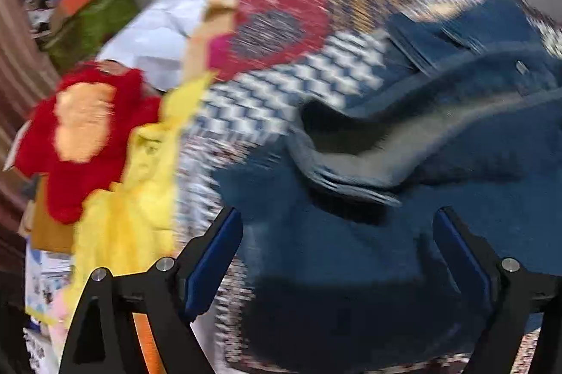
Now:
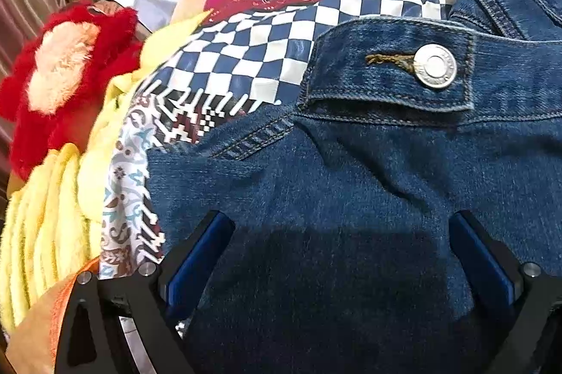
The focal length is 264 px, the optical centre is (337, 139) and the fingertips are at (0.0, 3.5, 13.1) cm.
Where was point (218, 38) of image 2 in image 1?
[231, 94]
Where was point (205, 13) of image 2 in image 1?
[209, 72]
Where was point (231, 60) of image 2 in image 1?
[249, 109]
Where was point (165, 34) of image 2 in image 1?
[183, 92]
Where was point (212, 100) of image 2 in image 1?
[246, 137]
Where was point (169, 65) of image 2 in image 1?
[202, 116]
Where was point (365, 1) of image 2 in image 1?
[326, 57]
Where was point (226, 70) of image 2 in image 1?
[248, 116]
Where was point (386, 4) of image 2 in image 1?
[341, 57]
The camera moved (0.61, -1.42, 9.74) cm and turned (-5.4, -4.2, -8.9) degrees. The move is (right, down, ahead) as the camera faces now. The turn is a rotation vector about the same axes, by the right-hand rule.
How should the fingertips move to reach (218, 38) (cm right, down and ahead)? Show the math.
Match in image 1: (231, 94)
Lens distortion: too large to triangulate
Depth by eye: about 16.0 cm
Right of the camera: about -8.3 cm
Down from the camera: about -7.0 cm
From the fingertips = (right, down, depth) - fingertips = (-8.3, -7.0, 16.0) - (0.0, 3.5, 13.1) = (-8.3, -10.5, 2.9) cm
Would closing now pinch that exact spot? no
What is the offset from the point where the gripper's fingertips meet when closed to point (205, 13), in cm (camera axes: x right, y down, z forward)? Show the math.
Match in image 1: (209, 72)
Lens distortion: too large to triangulate
Depth by eye: about 22.3 cm
Right of the camera: about -13.6 cm
Down from the camera: about -12.9 cm
From the fingertips = (right, down, depth) - fingertips = (-13.6, -12.9, 22.3) - (0.0, 3.5, 13.1) = (-13.6, -16.4, 9.2) cm
Would closing now pinch that exact spot? no
